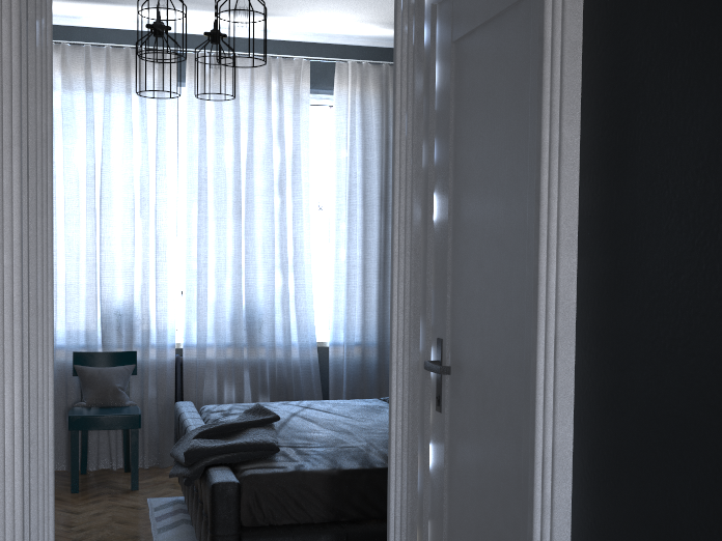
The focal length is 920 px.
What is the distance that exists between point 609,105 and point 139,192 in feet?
15.5

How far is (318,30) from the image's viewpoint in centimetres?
646

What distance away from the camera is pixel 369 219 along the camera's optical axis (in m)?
6.43

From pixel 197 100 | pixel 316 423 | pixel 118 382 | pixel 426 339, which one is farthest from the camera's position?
pixel 197 100

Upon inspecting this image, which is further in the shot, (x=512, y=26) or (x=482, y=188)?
(x=482, y=188)

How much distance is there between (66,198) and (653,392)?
16.4 ft

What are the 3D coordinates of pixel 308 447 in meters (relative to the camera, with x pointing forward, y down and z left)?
(3.89, 0.75, 0.22)

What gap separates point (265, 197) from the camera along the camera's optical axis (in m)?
6.24

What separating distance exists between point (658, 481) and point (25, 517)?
1641 millimetres

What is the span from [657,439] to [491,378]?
2.48 feet

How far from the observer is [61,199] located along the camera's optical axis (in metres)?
5.92

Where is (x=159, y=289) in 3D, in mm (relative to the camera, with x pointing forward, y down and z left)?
(6044, 127, 1335)

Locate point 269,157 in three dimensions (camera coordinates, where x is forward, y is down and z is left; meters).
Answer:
(6.23, -0.77, 0.62)

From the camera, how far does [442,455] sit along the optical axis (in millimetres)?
2569

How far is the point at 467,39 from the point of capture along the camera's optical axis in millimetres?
2458

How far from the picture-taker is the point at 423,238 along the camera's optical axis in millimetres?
2691

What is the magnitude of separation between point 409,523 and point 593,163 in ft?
4.54

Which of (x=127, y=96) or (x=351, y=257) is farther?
(x=351, y=257)

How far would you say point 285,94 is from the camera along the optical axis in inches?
249

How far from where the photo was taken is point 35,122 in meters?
2.43

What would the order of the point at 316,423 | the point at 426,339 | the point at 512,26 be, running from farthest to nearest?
1. the point at 316,423
2. the point at 426,339
3. the point at 512,26

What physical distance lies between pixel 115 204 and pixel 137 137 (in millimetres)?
465
